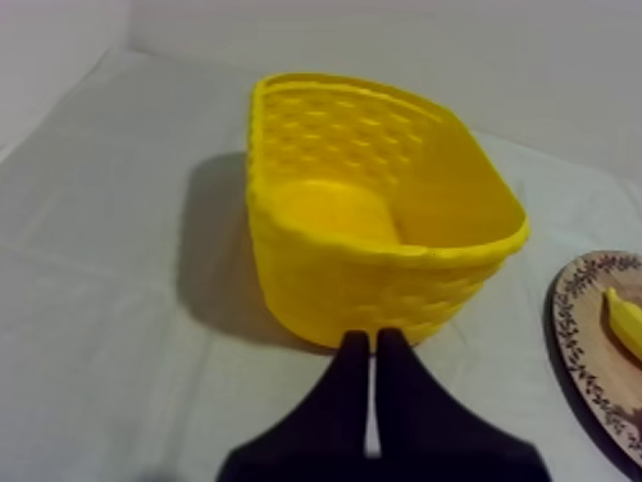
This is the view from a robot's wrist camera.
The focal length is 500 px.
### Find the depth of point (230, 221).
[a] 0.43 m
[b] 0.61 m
a

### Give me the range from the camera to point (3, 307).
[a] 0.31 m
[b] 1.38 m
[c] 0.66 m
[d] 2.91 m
a

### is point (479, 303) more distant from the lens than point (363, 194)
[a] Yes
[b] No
b

